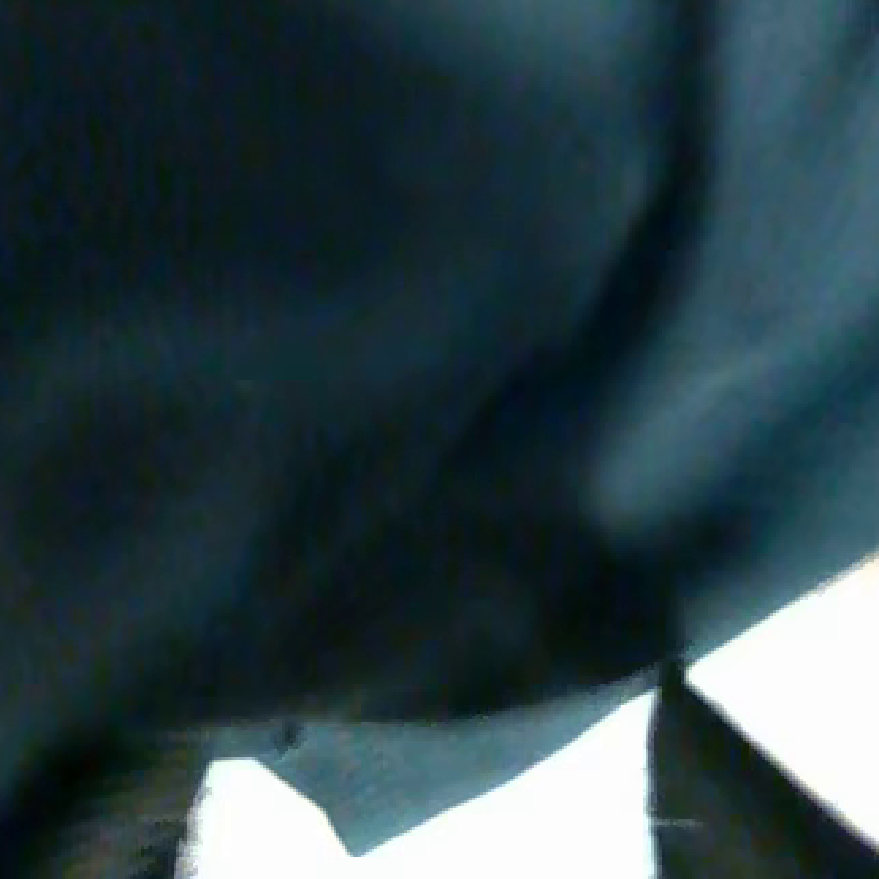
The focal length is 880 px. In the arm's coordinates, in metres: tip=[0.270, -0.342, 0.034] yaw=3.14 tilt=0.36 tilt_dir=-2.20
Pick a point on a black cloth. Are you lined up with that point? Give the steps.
Black cloth: at (419, 280)
Going straight down, the gripper lands at: (352, 579)
Error right in the image ~ 0.009 m
Error up in the image ~ 0.044 m
Image right, in the arm's axes = (cos(yaw), sin(yaw)) = (cos(3.14), sin(3.14)) = (-1.000, 0.002)
Image up, in the arm's axes = (-sin(yaw), cos(yaw)) = (-0.002, -1.000)
Move = error right * image right + error up * image up = 0.009 * (-1.000, 0.002) + 0.044 * (-0.002, -1.000) = (-0.009, -0.044) m
Goal = tip + move = (0.270, -0.342) + (-0.009, -0.044) = (0.261, -0.386) m
Length of the move = sqrt((-0.009)**2 + (-0.044)**2) = 0.045 m
Lined up (within 0.02 m)? 0.045 >= 0.02, so no
